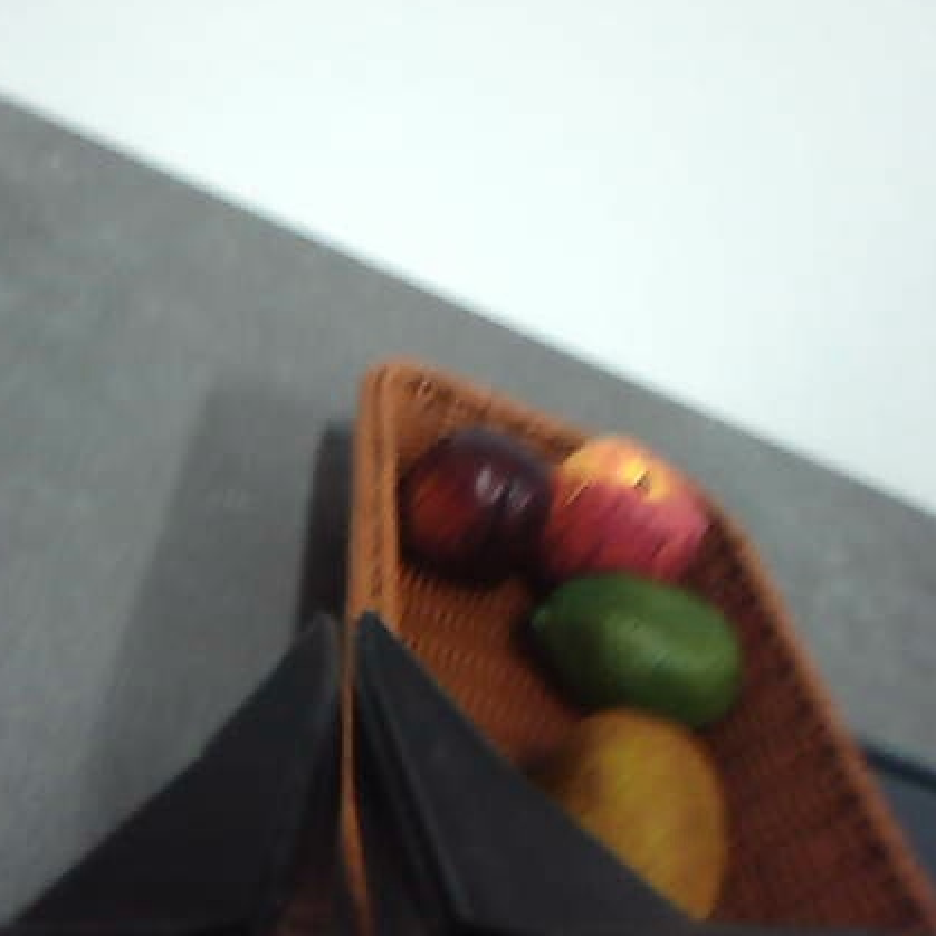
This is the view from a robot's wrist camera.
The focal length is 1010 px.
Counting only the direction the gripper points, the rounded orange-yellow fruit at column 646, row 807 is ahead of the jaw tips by 5 in.
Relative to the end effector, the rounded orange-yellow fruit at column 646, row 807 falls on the right.
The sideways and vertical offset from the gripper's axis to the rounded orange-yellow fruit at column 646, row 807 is 3 in right and 6 in down.
